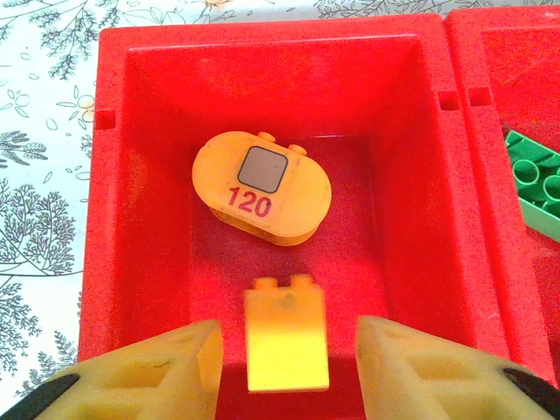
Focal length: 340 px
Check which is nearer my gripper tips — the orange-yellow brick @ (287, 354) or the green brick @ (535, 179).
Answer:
the orange-yellow brick
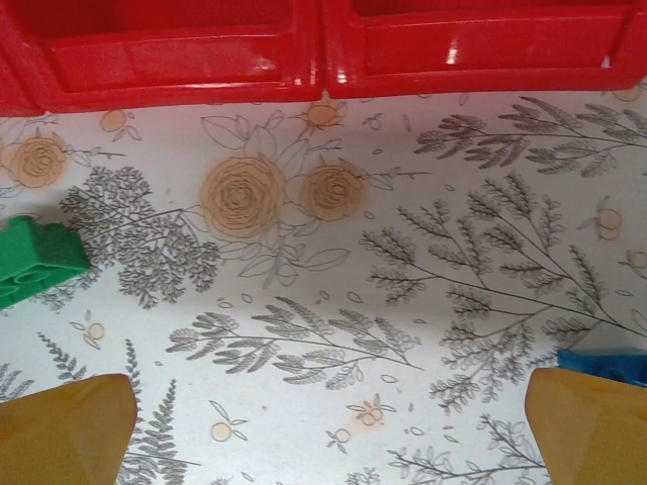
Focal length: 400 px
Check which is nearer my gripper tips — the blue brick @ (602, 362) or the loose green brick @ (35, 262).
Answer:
the blue brick
